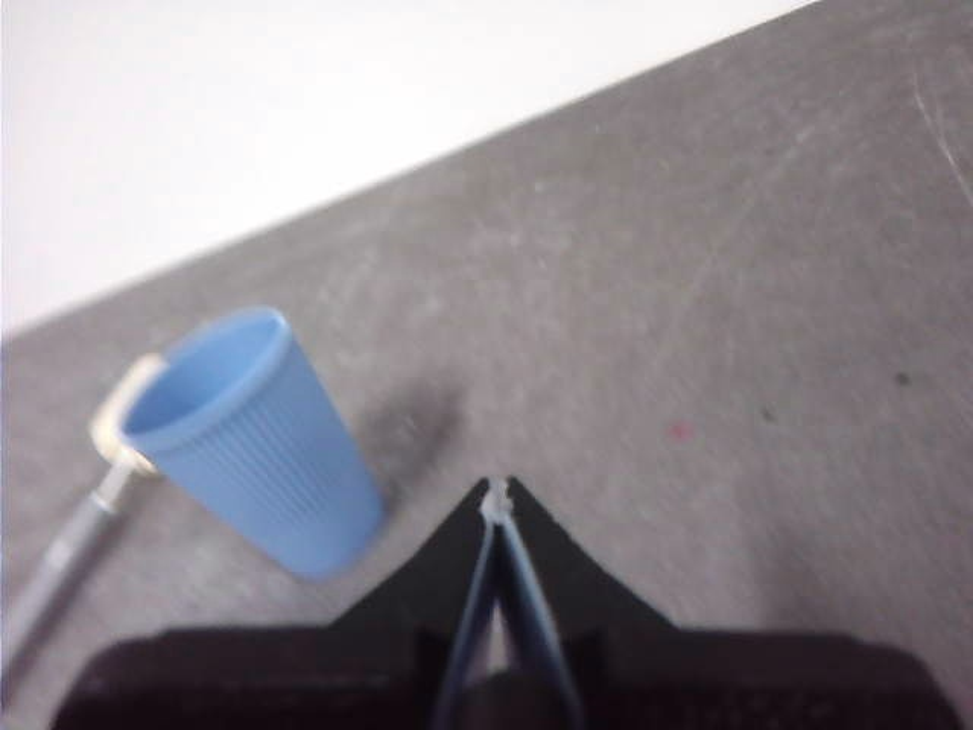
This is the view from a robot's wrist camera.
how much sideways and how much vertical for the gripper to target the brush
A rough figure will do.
26 cm left and 18 cm down
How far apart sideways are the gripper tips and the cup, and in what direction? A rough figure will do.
10 cm left
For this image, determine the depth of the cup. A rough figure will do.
28 cm
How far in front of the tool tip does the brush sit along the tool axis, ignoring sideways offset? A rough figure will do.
23 cm
